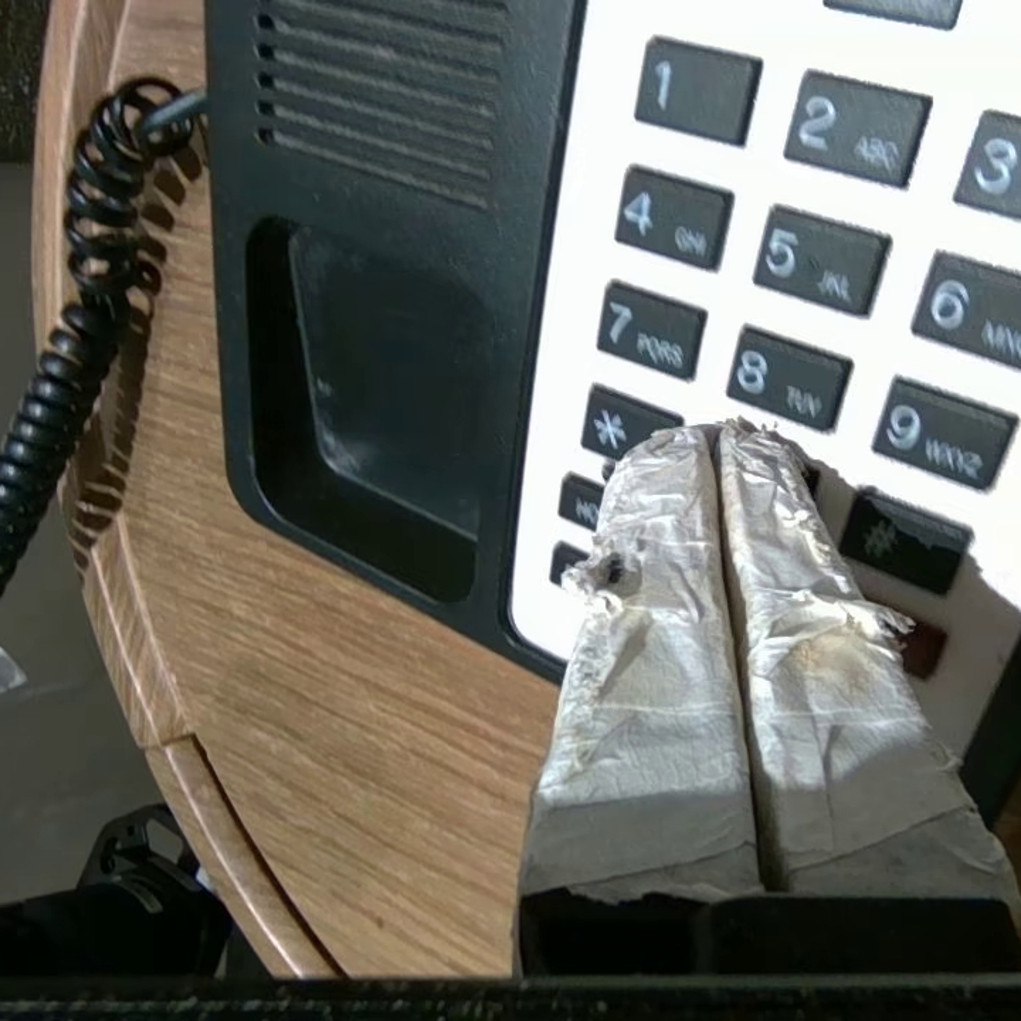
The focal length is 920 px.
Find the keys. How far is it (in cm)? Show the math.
Position in the image: (830, 264)
Opposite edges: (761, 244), (878, 278)
Span in pixels = sqrt((878 - 761)^2 + (278 - 244)^2) = 122 px
True span ≈ 1.4 cm
Depth = focal length * true span / span in pixels = 920 * 1.4 / 122 = 10.6 cm
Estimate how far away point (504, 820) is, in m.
0.209
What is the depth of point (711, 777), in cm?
7.5
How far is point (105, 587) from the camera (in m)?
0.255
